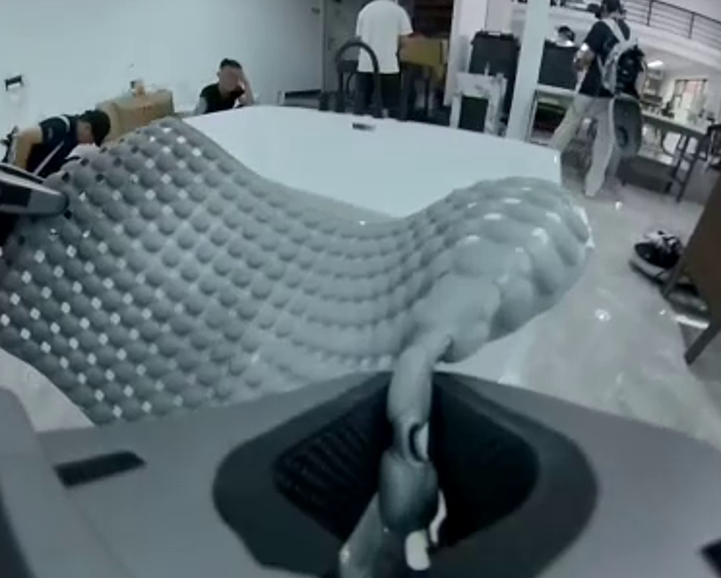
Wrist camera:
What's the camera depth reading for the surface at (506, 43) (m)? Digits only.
2.00
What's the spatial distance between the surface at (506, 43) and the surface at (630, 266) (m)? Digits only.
2.50
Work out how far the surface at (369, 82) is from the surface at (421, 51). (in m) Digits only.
0.82
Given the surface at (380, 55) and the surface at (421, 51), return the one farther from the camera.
surface at (421, 51)
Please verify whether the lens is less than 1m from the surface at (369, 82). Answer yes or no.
No.
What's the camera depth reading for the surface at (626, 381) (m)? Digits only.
0.71
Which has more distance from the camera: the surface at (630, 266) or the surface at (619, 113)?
surface at (619, 113)
